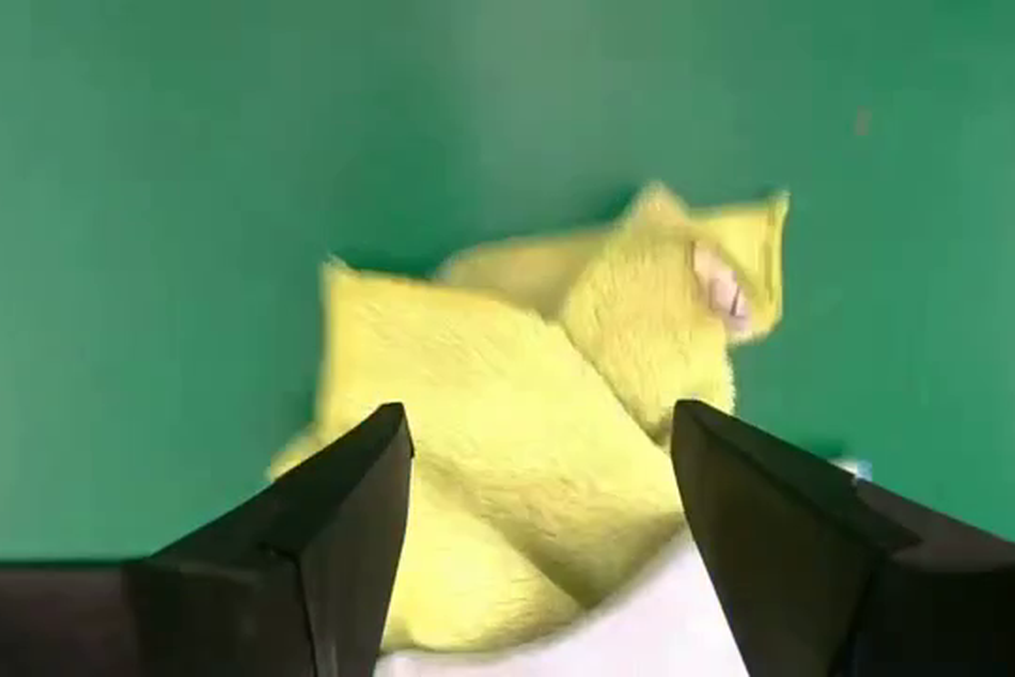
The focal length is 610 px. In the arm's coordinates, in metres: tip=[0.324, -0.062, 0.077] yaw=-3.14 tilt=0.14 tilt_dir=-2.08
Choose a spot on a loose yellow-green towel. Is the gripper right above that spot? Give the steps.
Loose yellow-green towel: pixel (500, 433)
Where the gripper would land: (500, 347)
Gap right in the image ≈ 0.000 m
Gap up in the image ≈ -0.025 m
Image right, in the arm's axes = (cos(yaw), sin(yaw)) = (cos(-3.14), sin(-3.14)) = (-1.000, -0.002)
Image up, in the arm's axes = (-sin(yaw), cos(yaw)) = (0.002, -1.000)
Move = gap right × image right + gap up × image up = 0.000 × (-1.000, -0.002) + (-0.025) × (0.002, -1.000) = (0.000, 0.025) m
New position = tip + move = (0.324, -0.062) + (0.000, 0.025) = (0.324, -0.037) m
Length of the move = √(0.000² + 0.025²) = 0.025 m
Lined up (within 0.02 m)? 0.025 ≥ 0.02, so no
